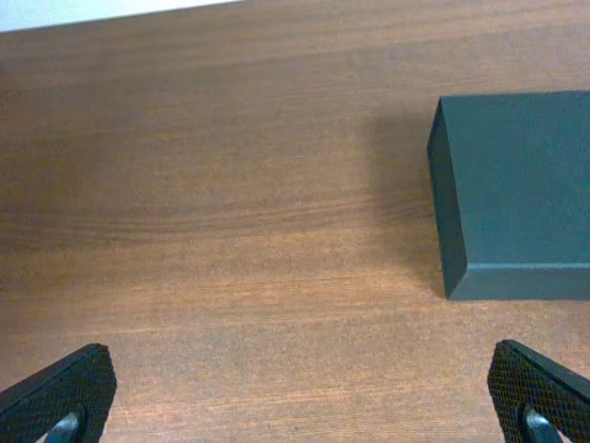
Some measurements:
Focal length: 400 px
Q: Where along the depth axis is point (269,148), counting from the camera?
A: Approx. 19.2 in.
Q: What is the true 3D distance from point (269,148) to point (17,310)?
A: Approx. 12.9 in.
Q: Depth-wise, which is further back, point (17,310) or point (471,164)?
A: Point (17,310).
Q: Which one's nearer, point (46,22) or point (312,224)?
A: Point (312,224).
Q: Give me the range from the camera to point (548,27).
A: Approx. 20.9 in.
Q: Please report the distance between the lens and point (373,367).
A: Approx. 14.1 in.
Q: So how far is point (312,224) from point (471,164)?
A: Approx. 6.7 in.
